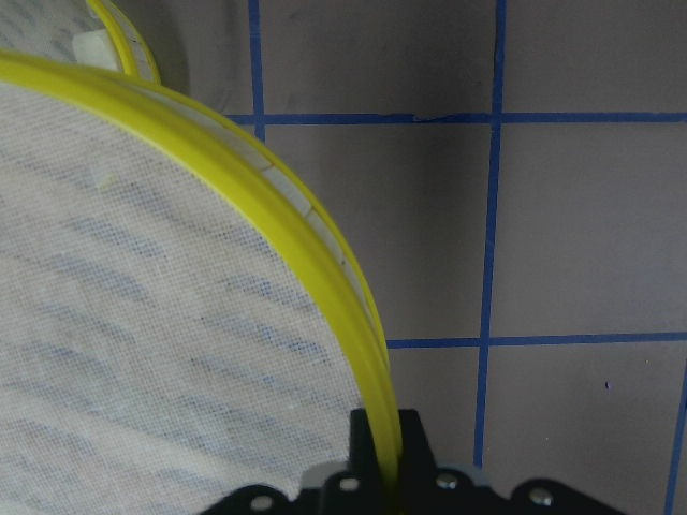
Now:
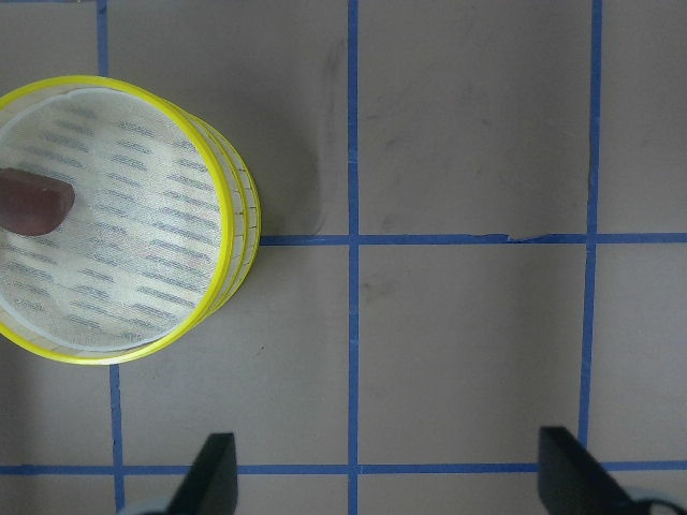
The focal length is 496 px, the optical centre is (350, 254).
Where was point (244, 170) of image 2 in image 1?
[140, 43]
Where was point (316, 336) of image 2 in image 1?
hidden
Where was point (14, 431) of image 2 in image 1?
out of view
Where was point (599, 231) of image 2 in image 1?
[504, 110]
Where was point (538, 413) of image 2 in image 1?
[443, 291]
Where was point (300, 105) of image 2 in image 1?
out of view
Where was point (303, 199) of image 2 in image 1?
[205, 75]
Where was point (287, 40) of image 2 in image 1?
out of view
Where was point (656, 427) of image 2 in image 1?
[555, 303]
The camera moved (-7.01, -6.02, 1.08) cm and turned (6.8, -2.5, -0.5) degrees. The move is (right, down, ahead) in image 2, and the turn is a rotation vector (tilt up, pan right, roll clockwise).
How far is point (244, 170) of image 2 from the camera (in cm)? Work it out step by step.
In image 1: (140, 43)
Lens distortion: small
With the camera's turn undone = (140, 43) rotated by (-6.8, 2.5, 0.5) degrees = (175, 111)
Disparity in x = 175 - 244 = -69 px
Pixels from centre = 175 - 350 = -175 px
Depth = (focal length * move right - pixels from centre * move ahead) / disparity = (496 * (-7.01) - (-175) * 1.08) / (-69) = (-3476.96 - (-189)) / (-69) = -3287.96 / (-69) = 47.7 cm
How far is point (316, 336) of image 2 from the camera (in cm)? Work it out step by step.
In image 1: hidden, so can't triangulate
Estimated depth ~ 50.1 cm
